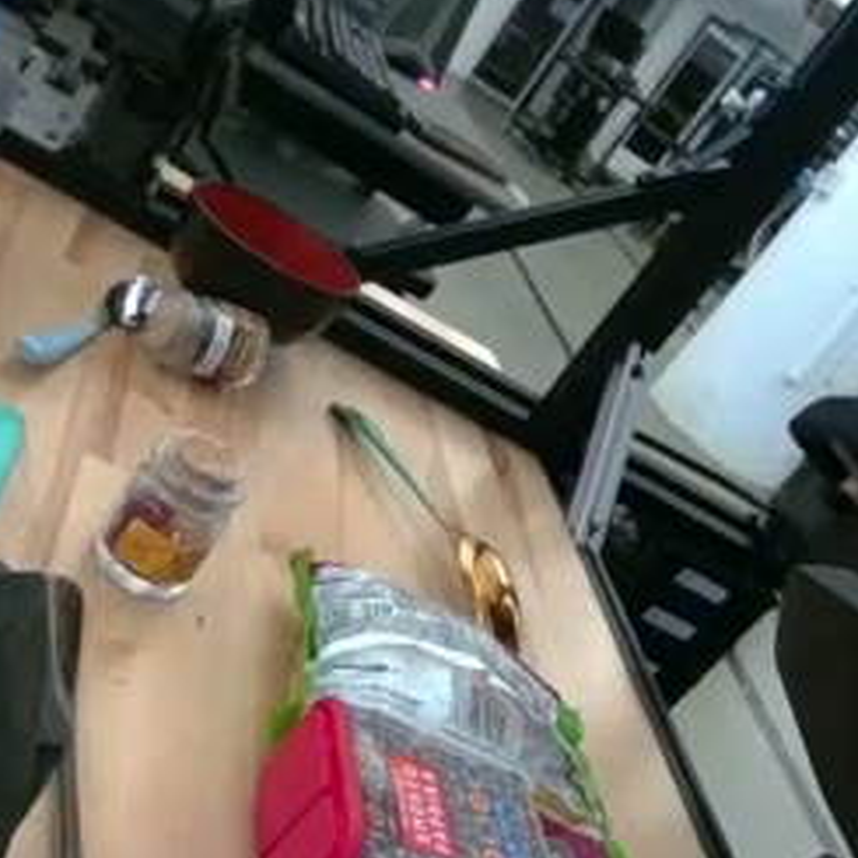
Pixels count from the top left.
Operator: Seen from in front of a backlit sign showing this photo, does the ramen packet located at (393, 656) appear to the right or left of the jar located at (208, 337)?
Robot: right
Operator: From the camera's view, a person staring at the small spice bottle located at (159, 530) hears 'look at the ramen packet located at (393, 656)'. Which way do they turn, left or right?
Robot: right
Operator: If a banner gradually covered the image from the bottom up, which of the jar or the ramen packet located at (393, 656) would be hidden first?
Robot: the ramen packet
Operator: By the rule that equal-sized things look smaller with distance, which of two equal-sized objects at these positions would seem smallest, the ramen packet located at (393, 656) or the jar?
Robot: the jar
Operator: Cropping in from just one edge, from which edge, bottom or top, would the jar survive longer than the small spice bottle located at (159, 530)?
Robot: bottom
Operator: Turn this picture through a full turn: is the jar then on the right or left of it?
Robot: left
